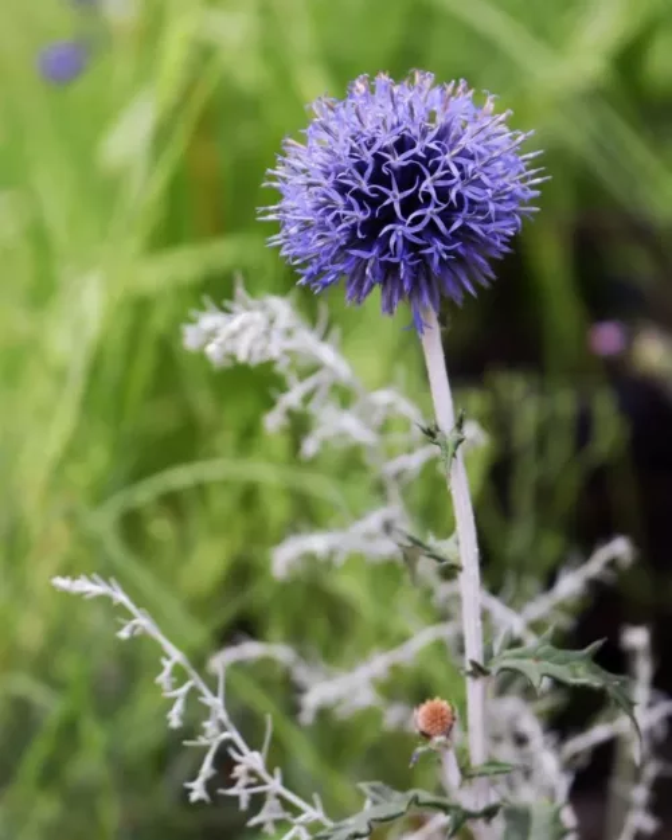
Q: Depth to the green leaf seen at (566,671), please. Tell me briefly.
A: Somewhere near 255 millimetres.
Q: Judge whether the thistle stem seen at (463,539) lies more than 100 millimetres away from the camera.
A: Yes.
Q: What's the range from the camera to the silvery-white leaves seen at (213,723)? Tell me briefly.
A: Somewhere near 266 millimetres.
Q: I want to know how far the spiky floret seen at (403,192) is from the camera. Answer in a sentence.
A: The camera is 251 millimetres from the spiky floret seen at (403,192).
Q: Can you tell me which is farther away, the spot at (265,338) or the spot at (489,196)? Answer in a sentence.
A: I think the spot at (265,338).
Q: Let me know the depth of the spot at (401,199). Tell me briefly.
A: Depth: 254 millimetres.
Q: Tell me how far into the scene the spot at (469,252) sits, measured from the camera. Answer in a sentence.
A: I'd estimate 255 millimetres.
